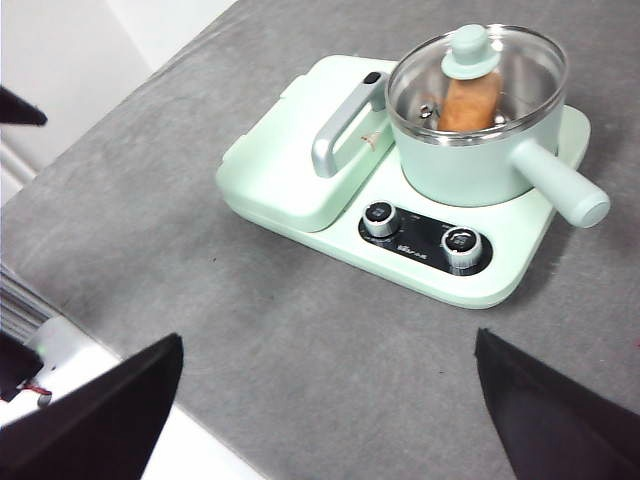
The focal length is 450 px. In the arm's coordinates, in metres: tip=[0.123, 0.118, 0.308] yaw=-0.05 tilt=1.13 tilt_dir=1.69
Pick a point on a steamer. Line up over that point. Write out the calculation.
Steamer: at (469, 165)
Where the gripper would land: below the image
Offset right in the image ≈ 0.069 m
Offset up in the image ≈ 0.247 m
Image right, in the arm's axes = (cos(yaw), sin(yaw)) = (cos(-0.05), sin(-0.05)) = (0.999, -0.050)
Image up, in the arm's axes = (-sin(yaw), cos(yaw)) = (0.050, 0.999)
Move = offset right · image right + offset up · image up = 0.069 · (0.999, -0.050) + 0.247 · (0.050, 0.999) = (0.081, 0.243) m
New position = tip + move = (0.123, 0.118) + (0.081, 0.243) = (0.204, 0.361) m
Length of the move = √(0.081² + 0.243²) = 0.256 m
Already lined up (within 0.02 m)? 0.256 ≥ 0.02, so no
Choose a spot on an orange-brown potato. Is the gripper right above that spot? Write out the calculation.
Orange-brown potato: at (468, 104)
Where the gripper would land: below the image
Offset right in the image ≈ 0.080 m
Offset up in the image ≈ 0.295 m
Image right, in the arm's axes = (cos(yaw), sin(yaw)) = (cos(-0.05), sin(-0.05)) = (0.999, -0.050)
Image up, in the arm's axes = (-sin(yaw), cos(yaw)) = (0.050, 0.999)
Move = offset right · image right + offset up · image up = 0.080 · (0.999, -0.050) + 0.295 · (0.050, 0.999) = (0.095, 0.291) m
New position = tip + move = (0.123, 0.118) + (0.095, 0.291) = (0.218, 0.409) m
Length of the move = √(0.095² + 0.291²) = 0.306 m
Lined up (within 0.02 m)? 0.306 ≥ 0.02, so no
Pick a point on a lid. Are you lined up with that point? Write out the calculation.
Lid: at (520, 70)
Where the gripper would land: below the image
Offset right in the image ≈ 0.134 m
Offset up in the image ≈ 0.337 m
Image right, in the arm's axes = (cos(yaw), sin(yaw)) = (cos(-0.05), sin(-0.05)) = (0.999, -0.050)
Image up, in the arm's axes = (-sin(yaw), cos(yaw)) = (0.050, 0.999)
Move = offset right · image right + offset up · image up = 0.134 · (0.999, -0.050) + 0.337 · (0.050, 0.999) = (0.151, 0.330) m
New position = tip + move = (0.123, 0.118) + (0.151, 0.330) = (0.274, 0.448) m
Length of the move = √(0.151² + 0.330²) = 0.363 m
Lined up (within 0.02 m)? 0.363 ≥ 0.02, so no
